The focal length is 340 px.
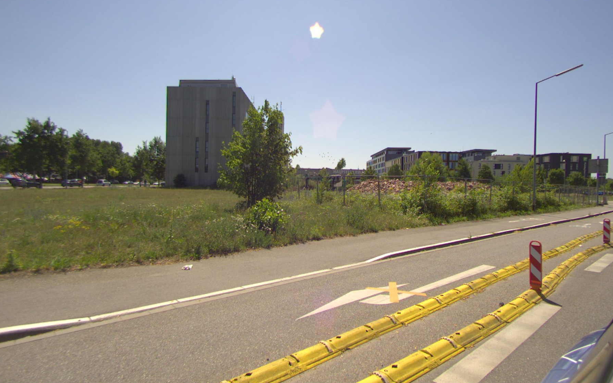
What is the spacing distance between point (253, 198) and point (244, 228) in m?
7.52

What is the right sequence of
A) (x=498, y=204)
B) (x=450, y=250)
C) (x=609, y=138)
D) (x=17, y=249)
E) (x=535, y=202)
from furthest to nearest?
(x=609, y=138)
(x=535, y=202)
(x=498, y=204)
(x=450, y=250)
(x=17, y=249)

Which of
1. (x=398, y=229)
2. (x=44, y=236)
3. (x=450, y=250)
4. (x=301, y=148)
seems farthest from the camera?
(x=301, y=148)

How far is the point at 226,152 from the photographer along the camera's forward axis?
1675 cm

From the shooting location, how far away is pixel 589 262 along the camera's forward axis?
731 centimetres

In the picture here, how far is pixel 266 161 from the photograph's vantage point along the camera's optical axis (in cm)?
1708

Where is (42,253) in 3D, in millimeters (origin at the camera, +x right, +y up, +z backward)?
(-4586, -1027, -5826)

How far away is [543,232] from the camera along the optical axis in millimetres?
12515

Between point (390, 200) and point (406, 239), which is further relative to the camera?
point (390, 200)

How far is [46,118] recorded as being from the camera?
166 feet

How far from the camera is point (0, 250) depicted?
6.11 metres

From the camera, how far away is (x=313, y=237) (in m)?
9.31

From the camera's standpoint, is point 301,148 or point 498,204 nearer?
point 301,148

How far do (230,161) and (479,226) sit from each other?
37.3ft

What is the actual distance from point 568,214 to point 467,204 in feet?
33.9

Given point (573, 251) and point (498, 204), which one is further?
point (498, 204)

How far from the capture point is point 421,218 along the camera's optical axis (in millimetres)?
13555

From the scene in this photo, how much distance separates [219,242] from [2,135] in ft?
304

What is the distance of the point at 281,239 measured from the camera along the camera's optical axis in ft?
28.3

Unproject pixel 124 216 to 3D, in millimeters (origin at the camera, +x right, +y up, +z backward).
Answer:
(-5510, -739, -10175)

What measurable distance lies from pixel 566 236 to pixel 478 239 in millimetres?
3652

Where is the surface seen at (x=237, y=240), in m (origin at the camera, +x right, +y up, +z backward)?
(-1.57, -1.07, -7.74)

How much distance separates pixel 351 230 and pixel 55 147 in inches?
2281
